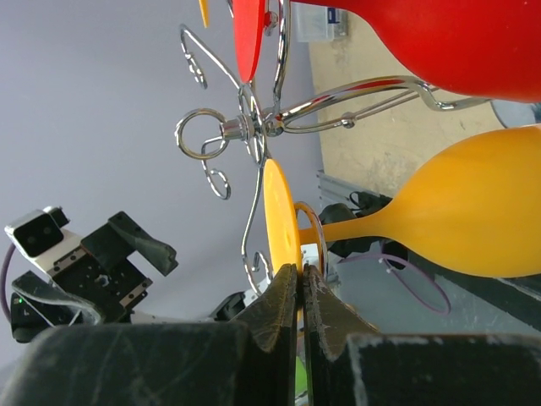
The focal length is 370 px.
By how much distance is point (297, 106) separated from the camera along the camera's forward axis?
23.4 centimetres

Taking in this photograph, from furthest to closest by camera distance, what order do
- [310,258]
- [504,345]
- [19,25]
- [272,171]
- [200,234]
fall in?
[200,234] > [19,25] > [272,171] > [310,258] > [504,345]

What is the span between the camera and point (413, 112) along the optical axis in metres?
0.548

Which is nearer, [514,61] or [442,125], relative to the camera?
[514,61]

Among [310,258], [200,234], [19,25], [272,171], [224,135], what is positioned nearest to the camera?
[310,258]

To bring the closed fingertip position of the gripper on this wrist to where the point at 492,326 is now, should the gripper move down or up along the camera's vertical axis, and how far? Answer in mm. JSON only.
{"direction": "down", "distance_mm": 151}

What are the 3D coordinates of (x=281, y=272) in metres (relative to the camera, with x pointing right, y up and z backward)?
(0.004, -0.025, -0.130)

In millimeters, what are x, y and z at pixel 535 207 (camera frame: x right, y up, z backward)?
(114, -2, -147)

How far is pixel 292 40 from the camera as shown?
0.815 meters

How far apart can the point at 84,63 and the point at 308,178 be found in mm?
528

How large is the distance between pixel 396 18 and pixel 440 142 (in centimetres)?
40.3

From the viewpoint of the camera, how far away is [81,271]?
45.3cm

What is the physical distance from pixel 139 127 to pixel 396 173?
52.1 cm

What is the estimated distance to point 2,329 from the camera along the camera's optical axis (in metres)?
0.797

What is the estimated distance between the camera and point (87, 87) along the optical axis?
0.735m

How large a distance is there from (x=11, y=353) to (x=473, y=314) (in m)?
0.908

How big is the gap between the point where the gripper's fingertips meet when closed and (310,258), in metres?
0.009

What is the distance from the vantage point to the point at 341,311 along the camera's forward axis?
90mm

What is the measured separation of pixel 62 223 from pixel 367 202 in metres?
0.513

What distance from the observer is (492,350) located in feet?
0.099

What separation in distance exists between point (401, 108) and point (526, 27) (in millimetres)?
446

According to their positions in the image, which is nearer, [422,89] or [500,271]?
[500,271]

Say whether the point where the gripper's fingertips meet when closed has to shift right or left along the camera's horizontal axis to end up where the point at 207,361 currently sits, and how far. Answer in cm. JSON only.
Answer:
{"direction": "left", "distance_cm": 1.8}

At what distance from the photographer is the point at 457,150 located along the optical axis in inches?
6.86

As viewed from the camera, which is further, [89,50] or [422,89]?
[89,50]

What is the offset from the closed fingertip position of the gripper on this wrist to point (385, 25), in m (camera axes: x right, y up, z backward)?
(0.039, 0.107, -0.013)

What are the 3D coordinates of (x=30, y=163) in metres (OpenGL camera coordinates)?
(-0.454, 0.074, -0.738)
